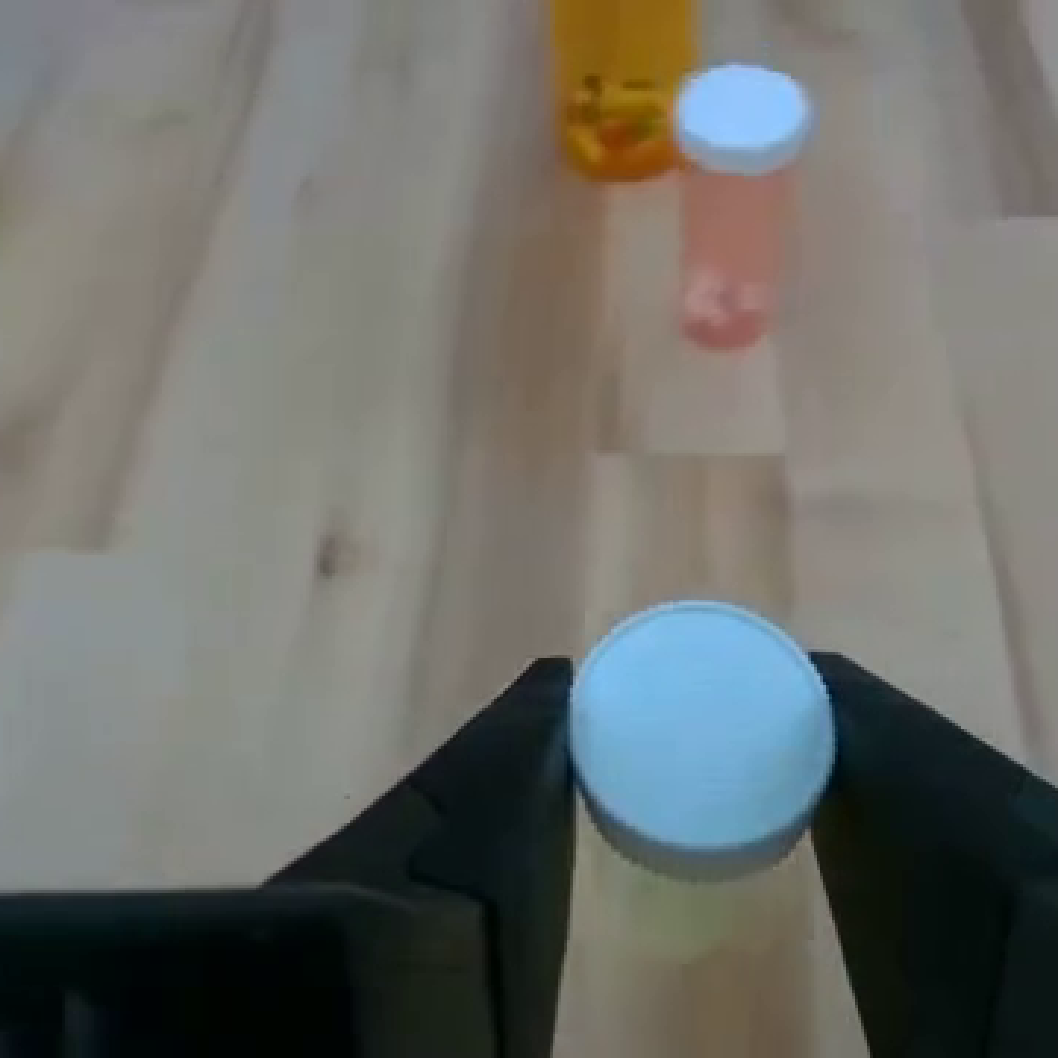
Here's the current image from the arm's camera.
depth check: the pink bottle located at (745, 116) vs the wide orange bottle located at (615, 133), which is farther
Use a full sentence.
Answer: Comparing the pink bottle located at (745, 116) with the wide orange bottle located at (615, 133), the object at greater depth is the wide orange bottle.
